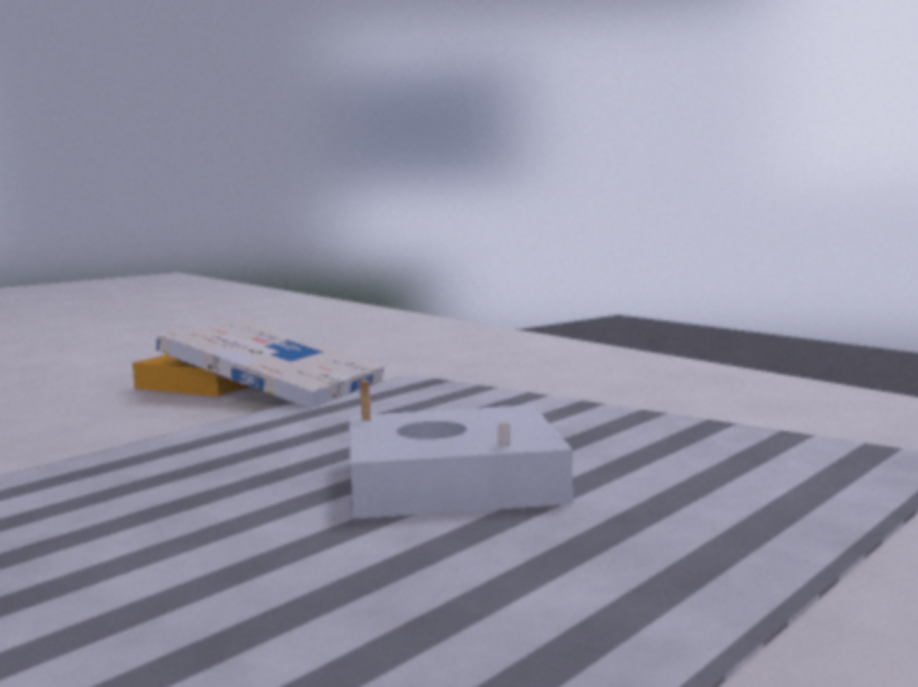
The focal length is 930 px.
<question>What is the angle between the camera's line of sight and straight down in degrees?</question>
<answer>80 deg.</answer>
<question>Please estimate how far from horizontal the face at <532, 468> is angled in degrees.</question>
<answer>90 deg.</answer>
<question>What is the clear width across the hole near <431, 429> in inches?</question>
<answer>1.5 inches.</answer>
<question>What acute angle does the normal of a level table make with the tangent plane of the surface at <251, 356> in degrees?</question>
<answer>77 deg.</answer>
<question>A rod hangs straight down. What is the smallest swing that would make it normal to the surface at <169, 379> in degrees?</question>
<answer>90 deg.</answer>
